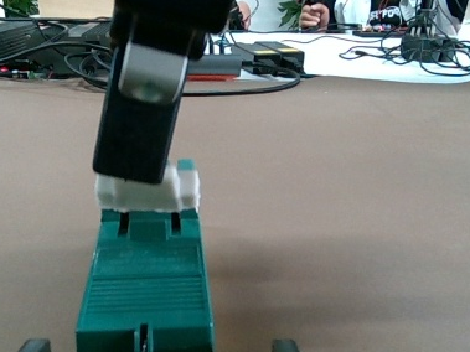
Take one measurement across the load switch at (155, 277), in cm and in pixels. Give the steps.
Real size ≈ 4.2 cm
Endpoints: (87, 282), (206, 275)
Apparent size = sqrt((206 - 87)^2 + (282 - 275)^2) = 119 px
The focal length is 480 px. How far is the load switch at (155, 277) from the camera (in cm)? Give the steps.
Distance = focal length * real size / apparent size = 480 * 4.2 / 119 = 16.9 cm
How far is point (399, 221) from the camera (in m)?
0.278
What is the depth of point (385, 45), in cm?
102.5
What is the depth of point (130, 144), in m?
0.166
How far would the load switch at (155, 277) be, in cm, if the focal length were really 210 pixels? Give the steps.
Distance = focal length * real size / apparent size = 210 * 4.2 / 119 = 7.4 cm
